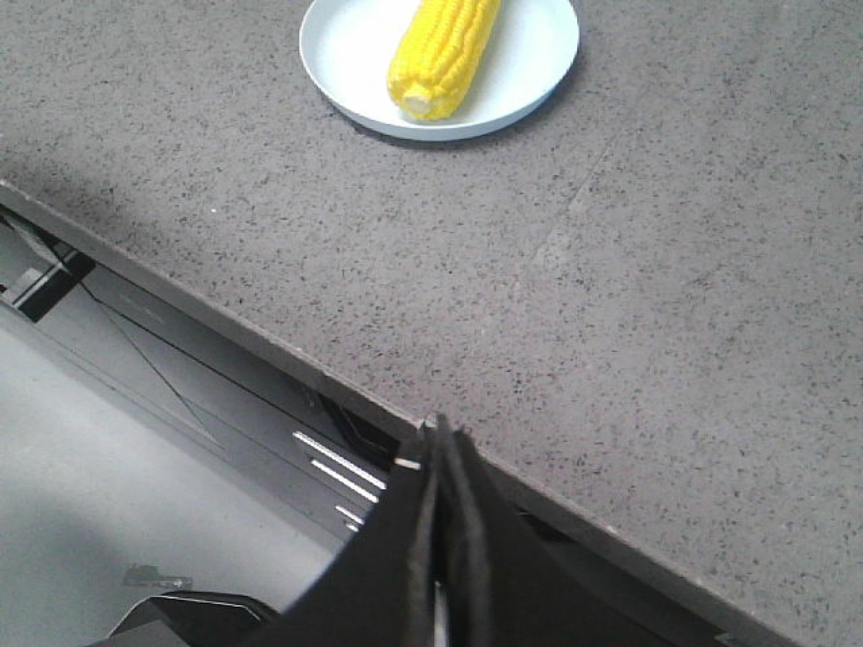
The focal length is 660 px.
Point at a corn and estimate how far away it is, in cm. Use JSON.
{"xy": [436, 61], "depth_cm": 38.5}
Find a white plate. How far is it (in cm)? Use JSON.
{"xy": [348, 37], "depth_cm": 46.5}
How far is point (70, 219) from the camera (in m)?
0.393
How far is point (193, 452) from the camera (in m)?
1.219
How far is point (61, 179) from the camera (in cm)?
41.0
